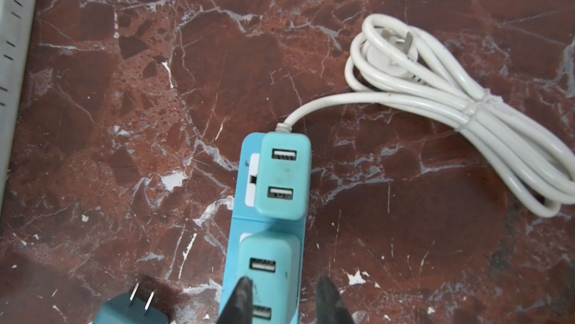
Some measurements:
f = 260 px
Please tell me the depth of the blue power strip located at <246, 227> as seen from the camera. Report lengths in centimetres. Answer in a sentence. From the lens, the blue power strip located at <246, 227> is about 17.0 centimetres away.
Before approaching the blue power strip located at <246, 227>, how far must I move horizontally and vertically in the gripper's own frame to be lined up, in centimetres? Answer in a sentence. Aligning the claw with the blue power strip located at <246, 227> in gripper coordinates takes 2.5 centimetres to the left and 3.4 centimetres down.
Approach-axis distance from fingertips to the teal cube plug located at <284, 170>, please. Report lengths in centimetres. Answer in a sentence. The gripper's remaining advance to be level with the teal cube plug located at <284, 170> is 4.7 centimetres.
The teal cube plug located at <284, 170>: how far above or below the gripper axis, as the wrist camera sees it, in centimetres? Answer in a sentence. The up/down offset of the teal cube plug located at <284, 170> from the tool axis, in the gripper's frame, is 1.9 centimetres up.
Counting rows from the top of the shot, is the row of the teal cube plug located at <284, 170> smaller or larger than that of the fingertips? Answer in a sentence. The row number is smaller for the teal cube plug located at <284, 170>.
